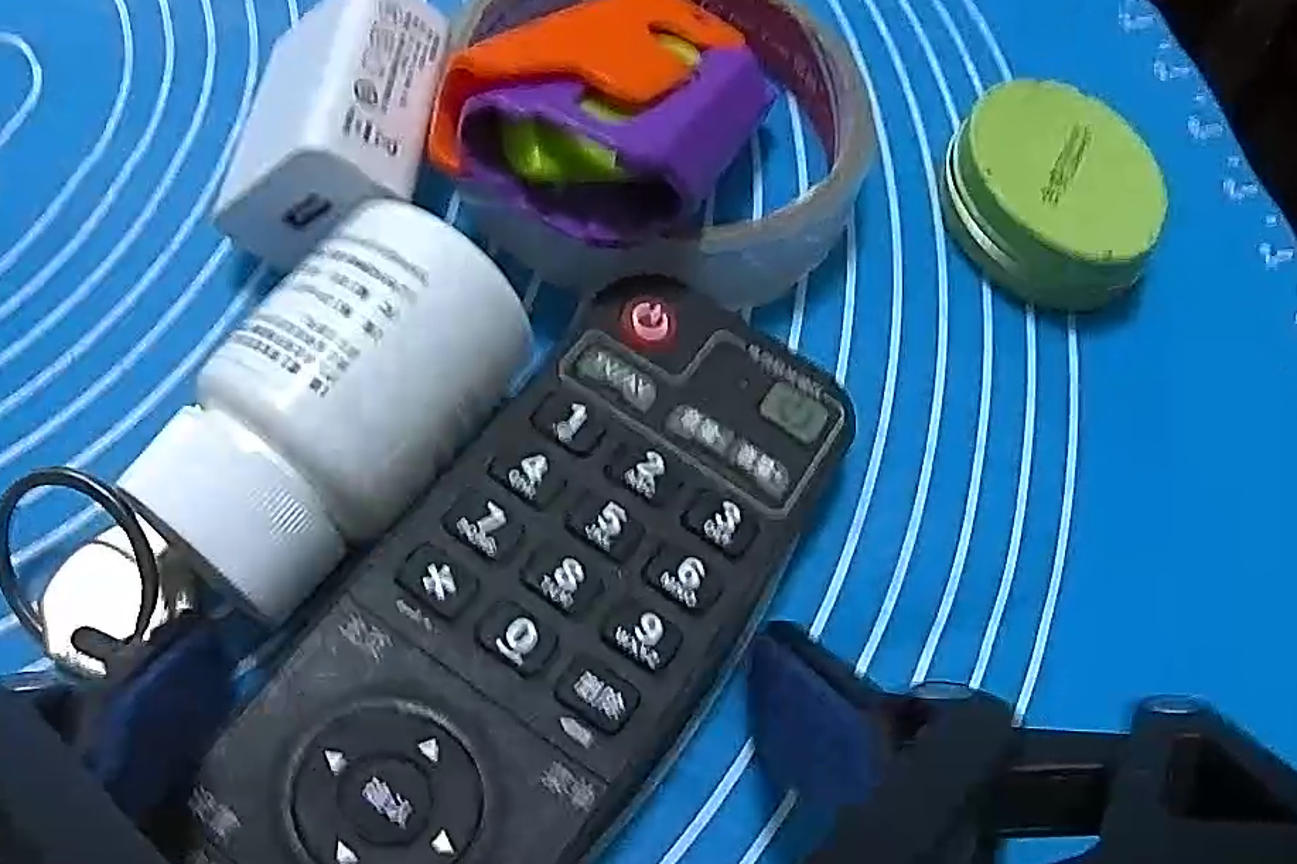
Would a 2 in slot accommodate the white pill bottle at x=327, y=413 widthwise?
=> Yes.
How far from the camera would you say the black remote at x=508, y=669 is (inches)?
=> 5.6 in.
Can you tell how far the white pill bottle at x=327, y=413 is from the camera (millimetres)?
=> 148 mm.
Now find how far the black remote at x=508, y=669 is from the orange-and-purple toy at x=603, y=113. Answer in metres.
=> 0.091 m.
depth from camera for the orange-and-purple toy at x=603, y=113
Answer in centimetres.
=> 17.2 cm.
